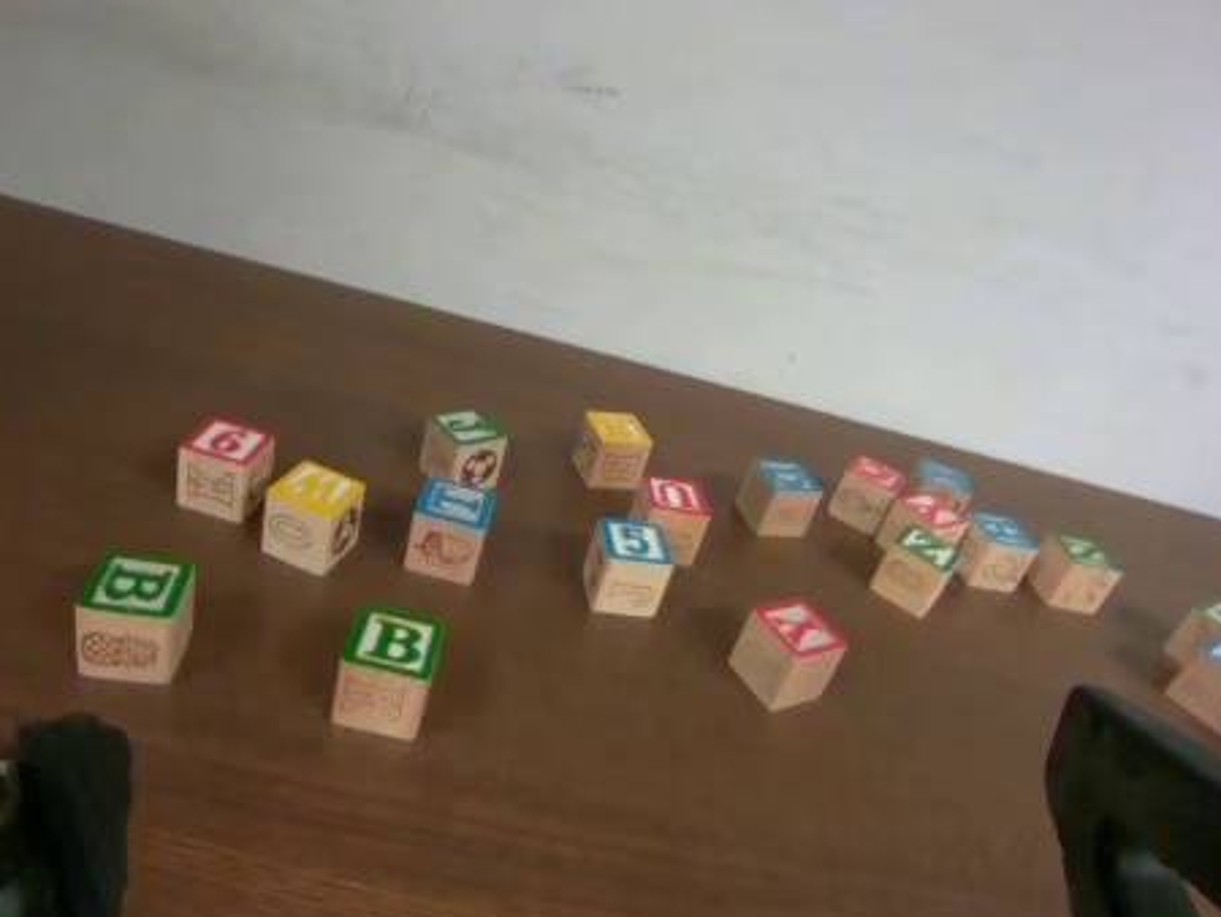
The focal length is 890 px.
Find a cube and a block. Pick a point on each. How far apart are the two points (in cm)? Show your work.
Cube: at (389, 660), depth ≈ 29.1 cm
Block: at (137, 603), depth ≈ 28.5 cm
Offset across the image ≈ 8.3 cm
Depth offset = 29.1 − 28.5 = 0.6 cm
Total distance = √(offset across the image² + depth offset²) = √(8.3² + 0.6²) = 8.3 cm
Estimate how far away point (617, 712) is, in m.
0.34
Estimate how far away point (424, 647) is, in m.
0.30
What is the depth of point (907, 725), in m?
0.37
